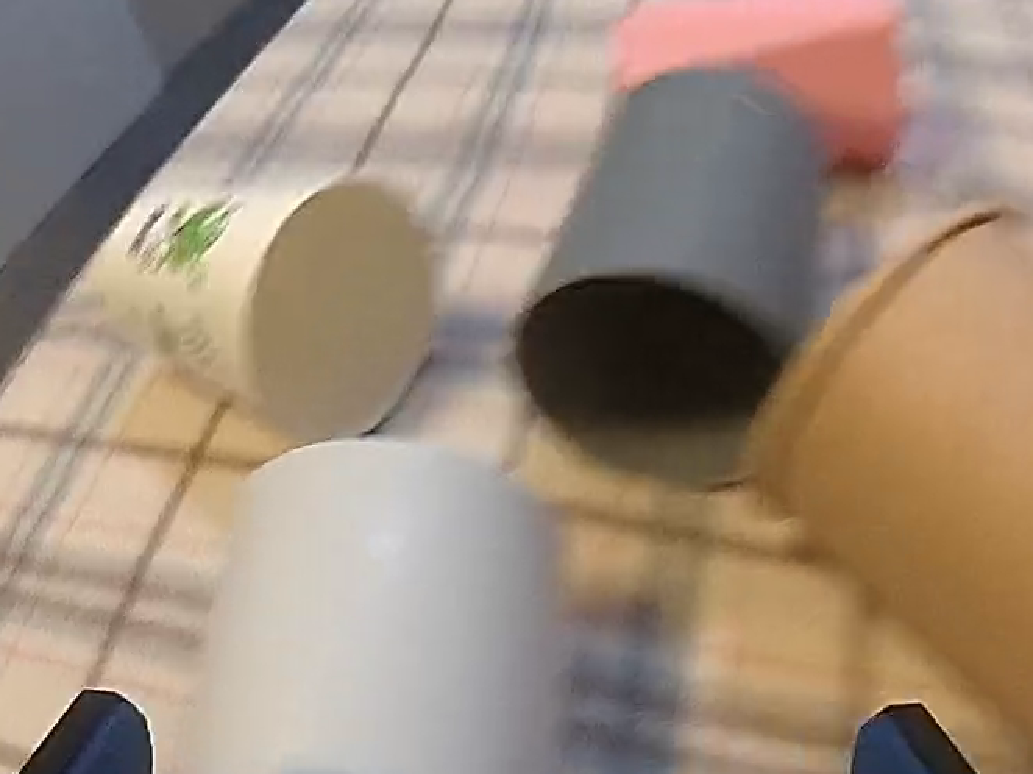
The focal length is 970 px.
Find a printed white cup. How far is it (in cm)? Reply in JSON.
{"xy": [284, 308], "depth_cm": 22.9}
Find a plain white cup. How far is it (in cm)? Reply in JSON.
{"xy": [372, 749], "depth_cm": 14.3}
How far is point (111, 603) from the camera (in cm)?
24.3
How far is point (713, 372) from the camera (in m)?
0.255
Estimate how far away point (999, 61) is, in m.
0.358
